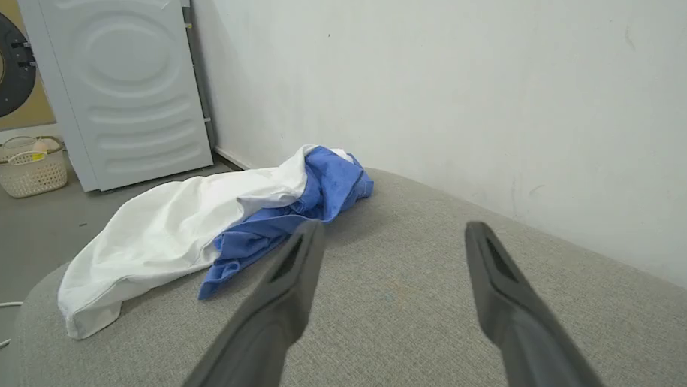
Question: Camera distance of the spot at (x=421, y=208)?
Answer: 48.3 cm.

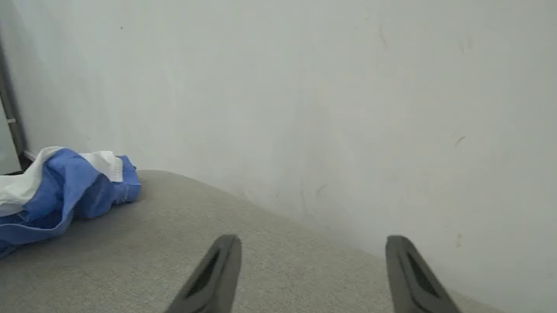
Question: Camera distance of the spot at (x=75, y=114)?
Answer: 122.4 cm.

